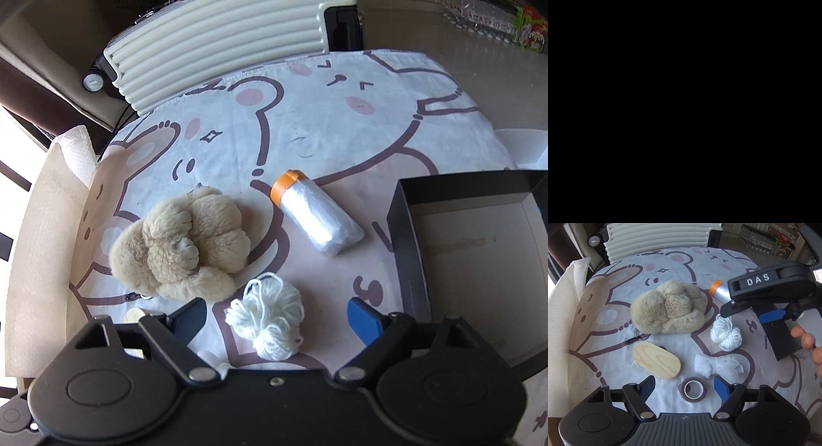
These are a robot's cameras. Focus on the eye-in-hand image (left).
1. How do the ribbed cream suitcase at pixel column 219, row 45 and the spot at pixel column 492, row 296 compare, which is closer to the camera?
(1) the ribbed cream suitcase at pixel column 219, row 45
(2) the spot at pixel column 492, row 296
(2) the spot at pixel column 492, row 296
2. Which would the camera see as farther away: the bear-print cloth at pixel column 343, row 114 or the spot at pixel column 449, row 294?
(1) the spot at pixel column 449, row 294
(2) the bear-print cloth at pixel column 343, row 114
(2) the bear-print cloth at pixel column 343, row 114
3. Report the depth value at the spot at pixel column 138, row 137.
(1) 79.9 cm
(2) 41.4 cm
(2) 41.4 cm
